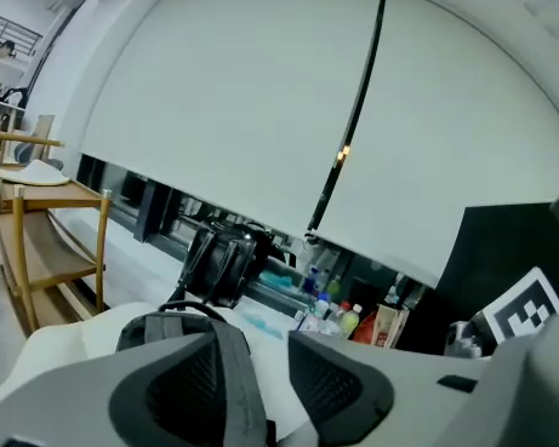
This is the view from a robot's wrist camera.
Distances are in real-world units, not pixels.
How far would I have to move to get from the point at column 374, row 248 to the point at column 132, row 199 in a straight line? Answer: 1735 mm
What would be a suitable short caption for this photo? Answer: Cluttered windowsill beneath white blinds
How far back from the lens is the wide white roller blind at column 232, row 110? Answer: 720 mm
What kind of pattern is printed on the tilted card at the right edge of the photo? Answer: Black and white squares
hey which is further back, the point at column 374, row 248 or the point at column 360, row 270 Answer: the point at column 360, row 270
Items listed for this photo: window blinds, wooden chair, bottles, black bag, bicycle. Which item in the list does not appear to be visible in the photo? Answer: Bicycle
